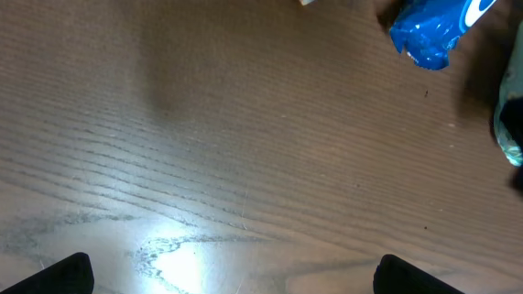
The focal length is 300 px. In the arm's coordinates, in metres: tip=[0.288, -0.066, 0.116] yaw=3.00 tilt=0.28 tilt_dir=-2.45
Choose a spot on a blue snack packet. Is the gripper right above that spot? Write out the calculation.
Blue snack packet: at (436, 33)
Where the gripper would land: (197, 168)
Gap right in the image ≈ 0.147 m
Gap up in the image ≈ 0.092 m
Image right, in the arm's axes = (cos(yaw), sin(yaw)) = (cos(3.00), sin(3.00)) = (-0.990, 0.141)
Image up, in the arm's axes = (-sin(yaw), cos(yaw)) = (-0.141, -0.990)
Move = gap right × image right + gap up × image up = 0.147 × (-0.990, 0.141) + 0.092 × (-0.141, -0.990) = (-0.159, -0.070) m
Target = tip + move = (0.288, -0.066) + (-0.159, -0.070) = (0.129, -0.136) m
Length of the move = √((-0.159)² + (-0.070)²) = 0.174 m
Lined up (within 0.02 m)? 0.174 ≥ 0.02, so no
